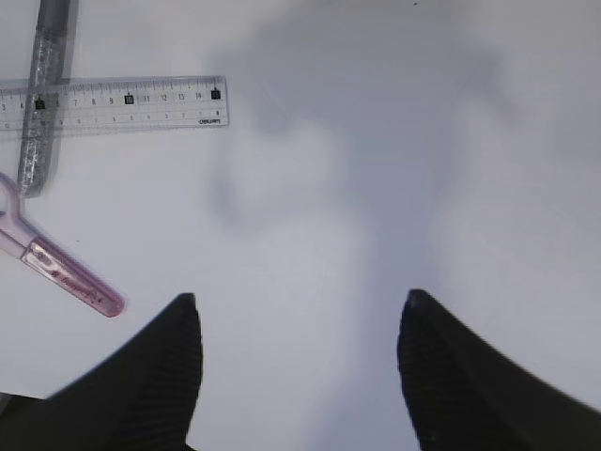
Which edge should a side-to-side scan start from, right or left, if the pink scissors located at (22, 241) is meant to come after the ruler located at (114, 105)?
Answer:
Right
If you average the pixel positions of the pink scissors located at (22, 241) and the ruler located at (114, 105), is the result to the left or right of the ruler located at (114, 105)?
Answer:
Left
If the photo were rotated a quarter turn counterclockwise, would the silver glue pen located at (53, 18) end up nearer the top or bottom?
Answer:
Bottom
